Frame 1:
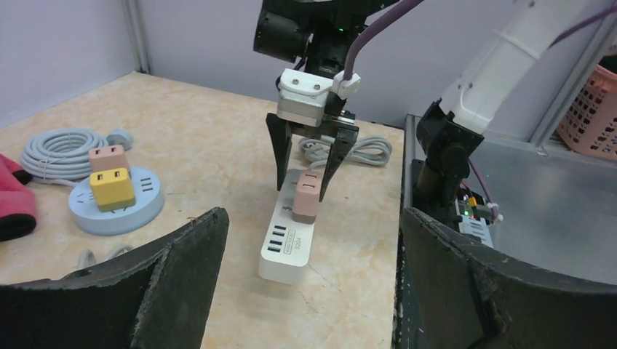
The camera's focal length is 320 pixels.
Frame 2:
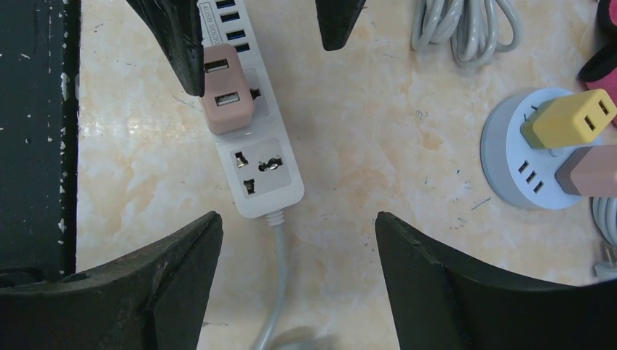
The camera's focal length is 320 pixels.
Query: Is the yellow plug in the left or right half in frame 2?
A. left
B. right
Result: B.
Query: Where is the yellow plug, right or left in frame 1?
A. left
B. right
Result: A.
